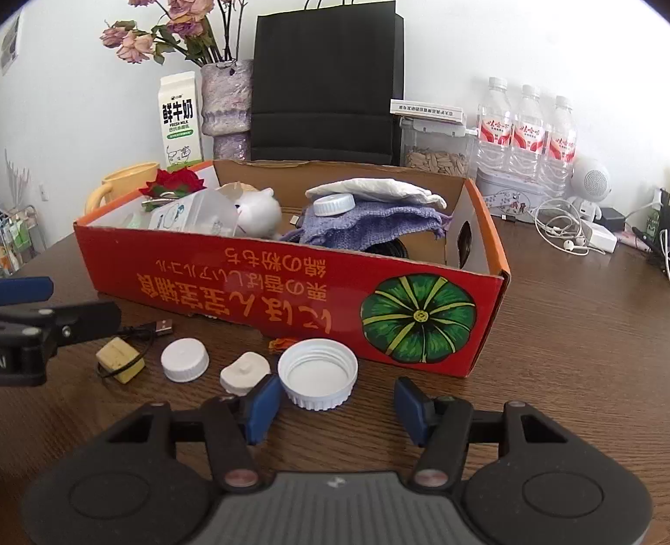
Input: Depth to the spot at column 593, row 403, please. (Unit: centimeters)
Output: 14.6 centimeters.
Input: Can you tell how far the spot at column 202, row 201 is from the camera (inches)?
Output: 8.1 inches.
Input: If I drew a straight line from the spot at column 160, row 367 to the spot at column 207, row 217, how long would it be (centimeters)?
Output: 10.4 centimeters.
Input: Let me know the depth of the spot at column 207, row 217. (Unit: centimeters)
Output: 20.8 centimeters.
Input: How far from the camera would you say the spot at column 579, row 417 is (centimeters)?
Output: 13.9 centimeters.
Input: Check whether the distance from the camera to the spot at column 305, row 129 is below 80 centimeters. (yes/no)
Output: Yes.
